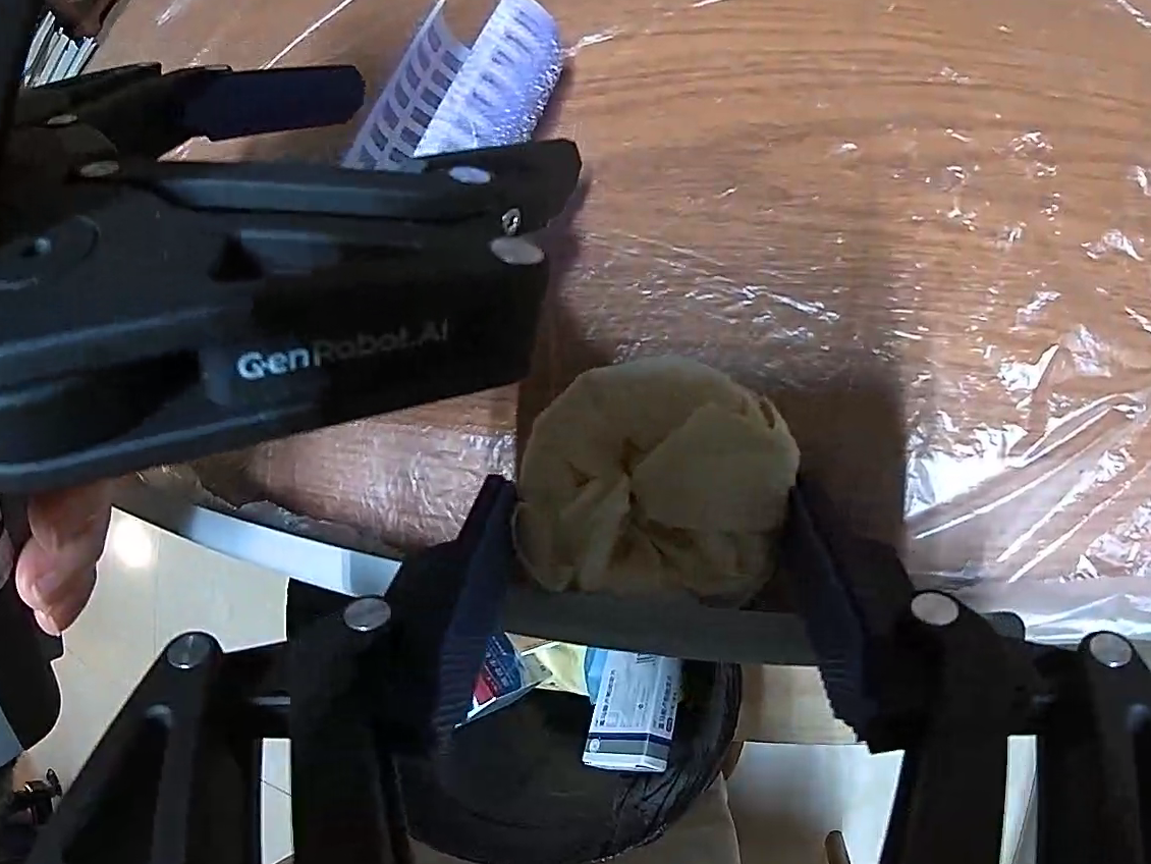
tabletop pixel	(886, 116)
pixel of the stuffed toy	not in view
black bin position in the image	(581, 778)
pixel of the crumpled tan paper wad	(657, 478)
